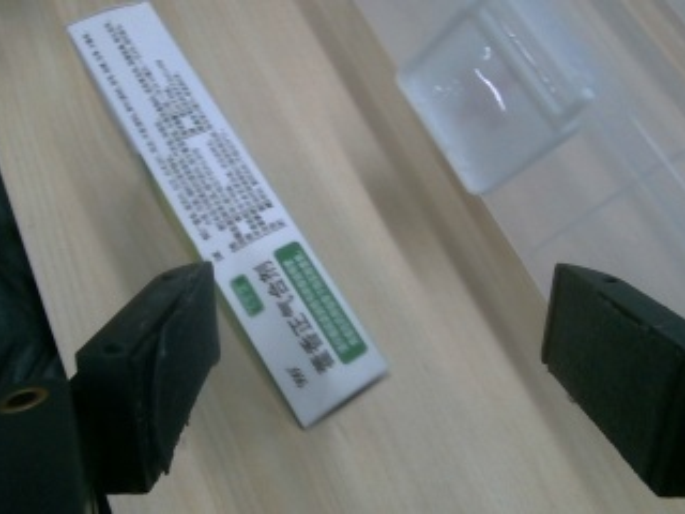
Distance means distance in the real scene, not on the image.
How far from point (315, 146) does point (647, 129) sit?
0.210 m

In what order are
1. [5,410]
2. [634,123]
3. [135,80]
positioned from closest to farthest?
[5,410], [135,80], [634,123]

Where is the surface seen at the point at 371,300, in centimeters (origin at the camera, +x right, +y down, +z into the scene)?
(1.4, 2.1, 22.5)

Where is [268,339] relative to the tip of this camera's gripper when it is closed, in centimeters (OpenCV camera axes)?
(-2.7, 1.5, 0.7)

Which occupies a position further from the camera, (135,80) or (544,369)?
(544,369)

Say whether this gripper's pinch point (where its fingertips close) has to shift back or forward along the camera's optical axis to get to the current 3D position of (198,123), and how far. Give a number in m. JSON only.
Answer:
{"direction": "forward", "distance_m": 0.024}

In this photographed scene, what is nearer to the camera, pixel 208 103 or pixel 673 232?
pixel 208 103

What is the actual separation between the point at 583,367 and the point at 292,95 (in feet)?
0.705

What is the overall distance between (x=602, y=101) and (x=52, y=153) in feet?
1.037

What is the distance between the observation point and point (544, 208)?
25.9 cm

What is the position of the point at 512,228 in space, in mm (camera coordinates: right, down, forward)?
(91, -16, 251)

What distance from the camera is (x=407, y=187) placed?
9.82 inches

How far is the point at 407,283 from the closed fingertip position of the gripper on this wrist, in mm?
122

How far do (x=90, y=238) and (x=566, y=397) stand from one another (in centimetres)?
23.8

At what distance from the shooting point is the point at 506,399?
0.722 ft

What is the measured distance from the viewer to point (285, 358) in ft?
0.389

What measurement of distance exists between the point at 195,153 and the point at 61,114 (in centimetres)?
14.8

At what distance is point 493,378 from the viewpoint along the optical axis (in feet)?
0.730

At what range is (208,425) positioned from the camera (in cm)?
19.6

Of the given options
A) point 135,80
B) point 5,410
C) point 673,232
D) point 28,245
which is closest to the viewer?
point 5,410

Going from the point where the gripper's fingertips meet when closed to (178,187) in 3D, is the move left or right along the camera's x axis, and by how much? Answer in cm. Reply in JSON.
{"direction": "left", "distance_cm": 5.3}

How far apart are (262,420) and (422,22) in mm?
250

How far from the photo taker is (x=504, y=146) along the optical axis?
0.184 metres

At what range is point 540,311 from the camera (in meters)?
0.238

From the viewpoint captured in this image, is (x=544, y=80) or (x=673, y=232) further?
(x=673, y=232)

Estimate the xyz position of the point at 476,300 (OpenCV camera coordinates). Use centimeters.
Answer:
(6.7, 2.2, 23.4)

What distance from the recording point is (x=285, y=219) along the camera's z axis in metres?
0.132
